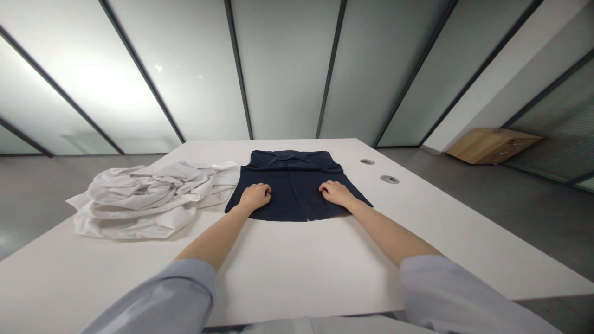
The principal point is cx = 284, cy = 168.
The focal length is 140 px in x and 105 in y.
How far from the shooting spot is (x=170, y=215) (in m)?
0.393

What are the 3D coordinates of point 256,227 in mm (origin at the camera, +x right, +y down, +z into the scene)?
(-75, 212, 390)

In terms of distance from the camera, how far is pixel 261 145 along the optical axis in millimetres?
904

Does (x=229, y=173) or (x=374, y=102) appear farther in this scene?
(x=374, y=102)

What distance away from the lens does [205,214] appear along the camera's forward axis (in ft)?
1.445

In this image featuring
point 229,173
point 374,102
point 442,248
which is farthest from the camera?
point 374,102

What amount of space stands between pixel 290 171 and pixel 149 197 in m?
0.468

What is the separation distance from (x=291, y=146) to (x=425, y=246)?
762 mm

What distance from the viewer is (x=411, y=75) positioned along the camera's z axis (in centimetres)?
164.3

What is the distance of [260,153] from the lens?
79.0cm

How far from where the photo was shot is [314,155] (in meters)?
0.786

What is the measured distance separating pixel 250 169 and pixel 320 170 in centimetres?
30.8

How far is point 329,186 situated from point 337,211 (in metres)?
0.105

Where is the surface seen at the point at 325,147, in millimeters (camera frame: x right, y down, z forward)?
(255, -170, 893)

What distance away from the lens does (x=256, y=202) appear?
16.33 inches

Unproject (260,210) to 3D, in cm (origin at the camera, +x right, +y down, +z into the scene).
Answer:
(-7.3, 17.1, 43.5)

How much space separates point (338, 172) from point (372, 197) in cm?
18.0

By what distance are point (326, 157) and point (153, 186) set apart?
0.706m

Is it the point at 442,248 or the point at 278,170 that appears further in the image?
the point at 278,170

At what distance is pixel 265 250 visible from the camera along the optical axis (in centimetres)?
33.0

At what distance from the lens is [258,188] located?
0.455 m

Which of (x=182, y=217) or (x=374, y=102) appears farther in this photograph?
(x=374, y=102)

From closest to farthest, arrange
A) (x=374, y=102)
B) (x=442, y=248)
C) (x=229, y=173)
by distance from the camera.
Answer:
(x=442, y=248) → (x=229, y=173) → (x=374, y=102)
